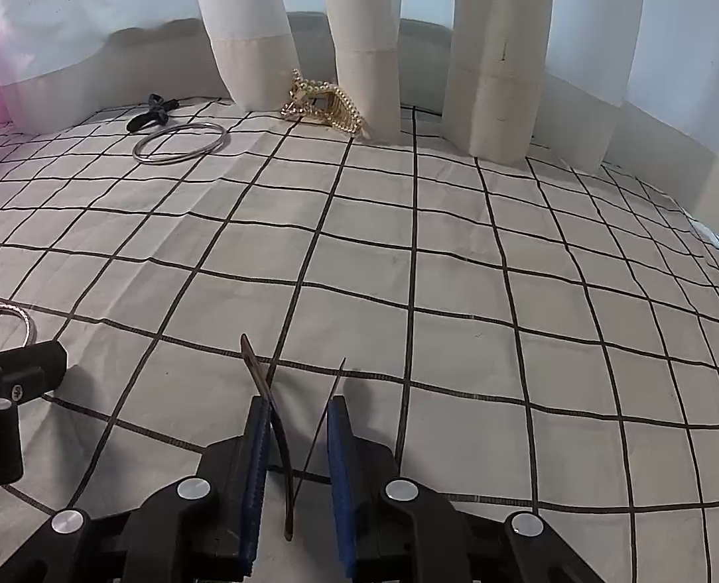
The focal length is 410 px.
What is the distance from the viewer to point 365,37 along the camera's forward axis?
0.23 m

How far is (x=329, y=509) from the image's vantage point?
104 mm

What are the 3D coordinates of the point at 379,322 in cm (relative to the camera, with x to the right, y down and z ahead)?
(0.8, 1.2, 15.9)

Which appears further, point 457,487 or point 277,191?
point 277,191

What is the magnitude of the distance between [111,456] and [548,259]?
21.9cm

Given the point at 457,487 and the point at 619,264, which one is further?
the point at 619,264

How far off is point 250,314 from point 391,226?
91 millimetres

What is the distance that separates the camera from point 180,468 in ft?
0.35

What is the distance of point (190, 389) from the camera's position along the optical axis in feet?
0.41

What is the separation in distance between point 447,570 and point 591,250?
0.22m

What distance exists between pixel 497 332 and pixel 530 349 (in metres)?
0.02

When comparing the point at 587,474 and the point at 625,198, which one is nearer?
the point at 587,474

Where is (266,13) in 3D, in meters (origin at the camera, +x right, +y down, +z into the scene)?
(-0.062, -0.216, 0.255)

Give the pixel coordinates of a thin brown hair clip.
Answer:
(274, 418)

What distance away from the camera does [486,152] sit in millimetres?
281

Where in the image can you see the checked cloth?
(496, 332)

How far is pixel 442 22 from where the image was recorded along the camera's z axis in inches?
12.04

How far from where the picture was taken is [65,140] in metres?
0.28

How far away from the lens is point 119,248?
0.575ft
